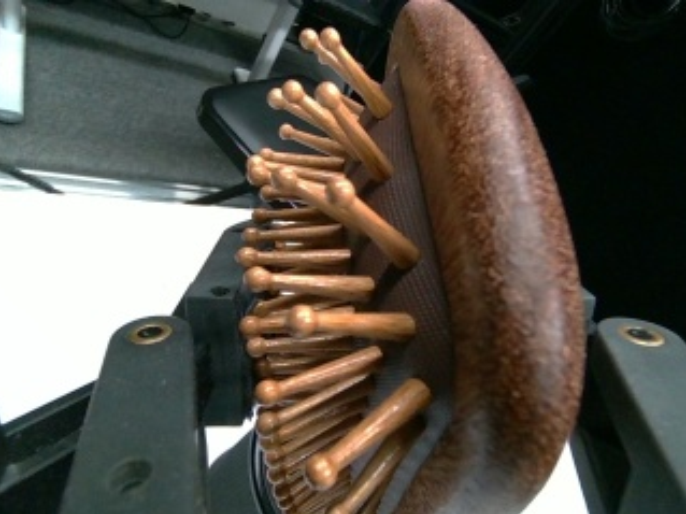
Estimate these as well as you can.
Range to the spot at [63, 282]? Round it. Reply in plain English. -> It's roughly 30 cm from the lens.
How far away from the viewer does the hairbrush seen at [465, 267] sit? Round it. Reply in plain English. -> Maybe 6 cm.
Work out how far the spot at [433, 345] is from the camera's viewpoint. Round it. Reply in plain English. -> Maybe 7 cm.
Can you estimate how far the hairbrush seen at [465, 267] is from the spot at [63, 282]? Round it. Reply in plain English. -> approx 31 cm
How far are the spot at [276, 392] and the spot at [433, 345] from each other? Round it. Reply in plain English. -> 3 cm
